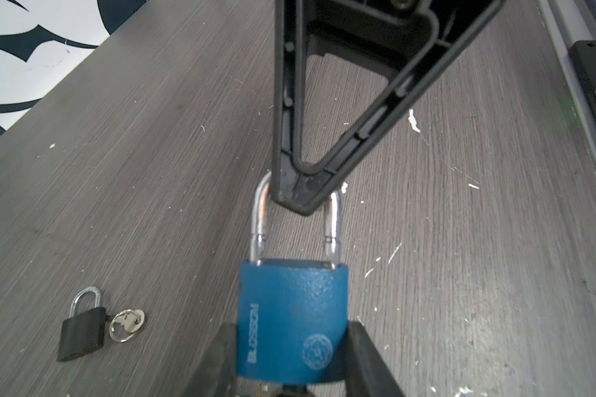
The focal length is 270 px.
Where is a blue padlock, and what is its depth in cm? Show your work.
Location: (293, 298)
Opposite edges: (240, 276), (347, 281)
Span in the image = √((347 - 240)² + (281 - 276)²) = 107 px
Physical span ≈ 3.8 cm
Distance = focal length × physical span / span in the image = 270 × 3.8 / 107 = 9.6 cm
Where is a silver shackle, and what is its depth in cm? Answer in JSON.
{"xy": [336, 194], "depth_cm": 9.4}
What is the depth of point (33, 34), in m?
0.45
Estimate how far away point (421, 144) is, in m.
0.28
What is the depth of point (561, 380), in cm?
16.7
